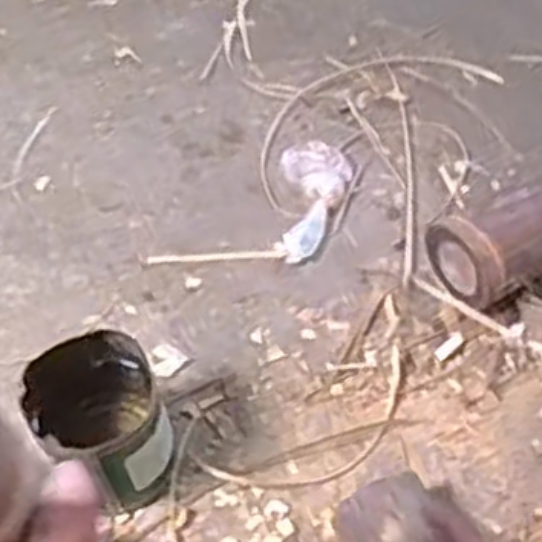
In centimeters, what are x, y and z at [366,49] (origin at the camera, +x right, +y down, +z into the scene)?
(10.4, -23.7, 108.8)

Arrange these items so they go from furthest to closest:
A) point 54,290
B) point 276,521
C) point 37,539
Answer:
point 54,290 → point 276,521 → point 37,539

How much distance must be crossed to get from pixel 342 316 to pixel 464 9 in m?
0.435

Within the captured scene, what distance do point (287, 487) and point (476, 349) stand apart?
204mm

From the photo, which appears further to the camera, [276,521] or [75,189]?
[75,189]

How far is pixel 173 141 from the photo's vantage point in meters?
1.025

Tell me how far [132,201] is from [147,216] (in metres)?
0.025

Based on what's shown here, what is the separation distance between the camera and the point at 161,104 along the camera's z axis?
1.059 meters

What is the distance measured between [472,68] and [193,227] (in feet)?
1.167

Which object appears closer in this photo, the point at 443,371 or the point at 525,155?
the point at 443,371

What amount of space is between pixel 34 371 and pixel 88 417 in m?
0.055

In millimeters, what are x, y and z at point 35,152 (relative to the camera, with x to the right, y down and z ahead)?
(-233, -117, 1032)

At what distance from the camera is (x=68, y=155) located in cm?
102.4

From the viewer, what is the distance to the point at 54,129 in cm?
104.8

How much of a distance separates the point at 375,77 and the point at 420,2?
0.447ft

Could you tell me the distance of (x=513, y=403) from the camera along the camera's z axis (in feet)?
2.724

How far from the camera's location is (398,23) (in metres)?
1.118

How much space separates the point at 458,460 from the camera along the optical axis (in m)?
0.800

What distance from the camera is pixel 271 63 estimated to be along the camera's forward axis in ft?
3.558

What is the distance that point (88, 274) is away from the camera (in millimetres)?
933

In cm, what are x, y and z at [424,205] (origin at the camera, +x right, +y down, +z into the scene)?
(14.8, -6.2, 95.8)

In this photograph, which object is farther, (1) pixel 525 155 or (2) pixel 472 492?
(1) pixel 525 155

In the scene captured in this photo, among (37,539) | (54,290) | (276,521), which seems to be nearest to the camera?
(37,539)
